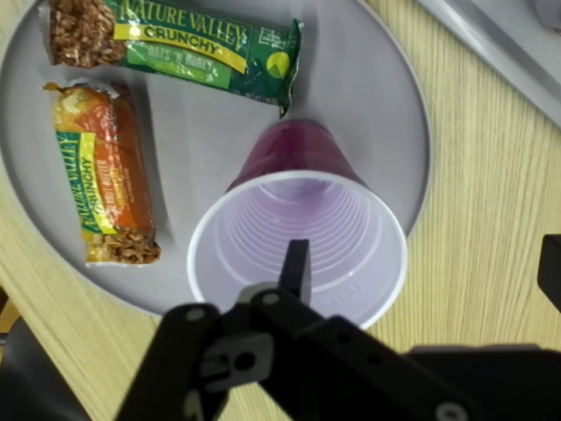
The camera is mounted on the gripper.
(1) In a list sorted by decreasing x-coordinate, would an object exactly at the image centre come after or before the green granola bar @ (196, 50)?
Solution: before
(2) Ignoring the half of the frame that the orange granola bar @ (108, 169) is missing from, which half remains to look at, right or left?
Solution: left
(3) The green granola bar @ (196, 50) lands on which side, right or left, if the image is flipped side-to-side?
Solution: right
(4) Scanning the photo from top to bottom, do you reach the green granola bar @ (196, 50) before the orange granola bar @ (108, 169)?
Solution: yes
